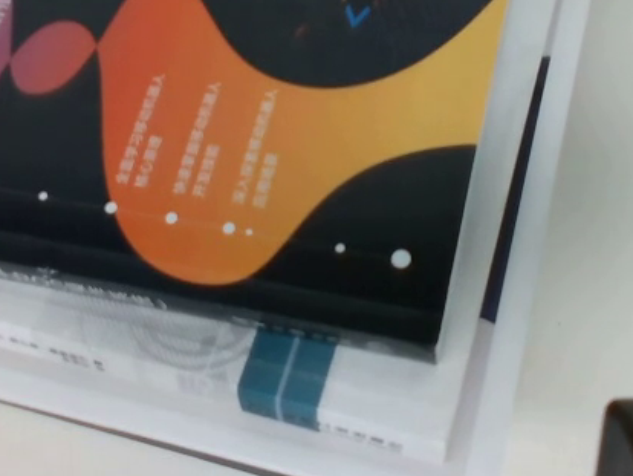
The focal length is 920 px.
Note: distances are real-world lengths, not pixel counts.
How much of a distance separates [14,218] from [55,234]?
13 millimetres

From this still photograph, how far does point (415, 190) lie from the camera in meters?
0.227

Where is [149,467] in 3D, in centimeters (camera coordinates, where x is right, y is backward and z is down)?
(-5.5, -30.7, 7.5)

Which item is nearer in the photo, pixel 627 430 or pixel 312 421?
pixel 627 430

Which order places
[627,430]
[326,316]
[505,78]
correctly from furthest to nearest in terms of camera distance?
[505,78]
[326,316]
[627,430]

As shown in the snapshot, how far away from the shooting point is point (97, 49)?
0.843ft

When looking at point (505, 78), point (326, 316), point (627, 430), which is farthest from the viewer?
point (505, 78)

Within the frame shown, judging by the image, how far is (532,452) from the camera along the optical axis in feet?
0.960

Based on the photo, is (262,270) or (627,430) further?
(262,270)

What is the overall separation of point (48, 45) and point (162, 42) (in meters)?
0.034

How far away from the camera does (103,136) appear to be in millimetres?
246

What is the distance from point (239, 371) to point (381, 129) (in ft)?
0.231

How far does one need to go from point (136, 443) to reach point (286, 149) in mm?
129

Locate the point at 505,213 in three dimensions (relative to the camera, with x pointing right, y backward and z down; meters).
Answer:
(0.052, -0.257, -0.007)

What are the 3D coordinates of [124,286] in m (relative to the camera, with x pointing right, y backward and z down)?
(-0.048, -0.233, 0.012)

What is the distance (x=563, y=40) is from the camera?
27.7 cm

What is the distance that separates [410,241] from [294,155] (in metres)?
0.038

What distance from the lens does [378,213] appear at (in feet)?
0.742

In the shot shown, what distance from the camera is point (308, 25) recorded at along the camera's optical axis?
9.83 inches

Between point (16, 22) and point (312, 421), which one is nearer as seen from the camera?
point (312, 421)

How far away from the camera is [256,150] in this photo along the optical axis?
9.33 inches

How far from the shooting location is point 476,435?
0.231 meters

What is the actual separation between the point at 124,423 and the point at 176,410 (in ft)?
0.049
